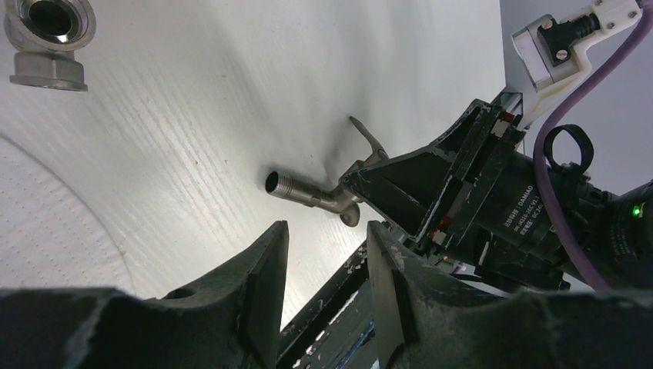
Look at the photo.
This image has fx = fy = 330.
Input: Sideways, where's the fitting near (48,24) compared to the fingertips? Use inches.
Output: 4.2 inches to the left
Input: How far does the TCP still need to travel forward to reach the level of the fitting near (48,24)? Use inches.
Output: Roughly 1.9 inches
